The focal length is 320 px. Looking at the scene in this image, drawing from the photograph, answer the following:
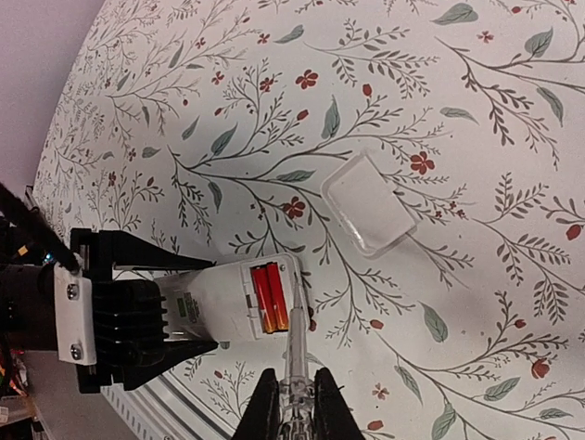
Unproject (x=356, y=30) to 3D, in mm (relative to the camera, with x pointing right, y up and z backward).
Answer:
(47, 140, -202)

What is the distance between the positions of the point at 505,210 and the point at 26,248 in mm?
595

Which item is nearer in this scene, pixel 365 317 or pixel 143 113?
pixel 365 317

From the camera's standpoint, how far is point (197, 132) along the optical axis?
0.264 metres

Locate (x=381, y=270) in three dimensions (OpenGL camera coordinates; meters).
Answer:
(0.053, -0.030, -0.181)

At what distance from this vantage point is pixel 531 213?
142 millimetres

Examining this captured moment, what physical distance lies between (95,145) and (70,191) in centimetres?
9.1

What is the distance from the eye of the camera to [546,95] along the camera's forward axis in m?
0.138

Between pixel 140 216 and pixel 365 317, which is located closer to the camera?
pixel 365 317

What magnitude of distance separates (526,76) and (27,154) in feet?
2.609

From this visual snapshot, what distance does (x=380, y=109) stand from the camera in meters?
0.190

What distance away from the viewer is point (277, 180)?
220 millimetres

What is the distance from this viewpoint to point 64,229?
391mm

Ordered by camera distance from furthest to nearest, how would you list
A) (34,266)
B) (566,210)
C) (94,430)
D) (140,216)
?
(94,430), (140,216), (34,266), (566,210)

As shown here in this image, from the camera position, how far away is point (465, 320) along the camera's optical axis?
15.4 cm

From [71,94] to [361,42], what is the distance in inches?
20.64

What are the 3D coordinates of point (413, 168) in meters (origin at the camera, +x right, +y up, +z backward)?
(0.072, 0.030, -0.177)

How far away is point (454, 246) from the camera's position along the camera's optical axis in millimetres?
162

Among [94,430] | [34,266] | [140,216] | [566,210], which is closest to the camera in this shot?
[566,210]

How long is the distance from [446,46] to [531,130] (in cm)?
7.7

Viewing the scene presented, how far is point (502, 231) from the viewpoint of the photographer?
5.89 inches

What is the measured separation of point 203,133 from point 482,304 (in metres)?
0.246

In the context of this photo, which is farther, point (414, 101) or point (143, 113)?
point (143, 113)
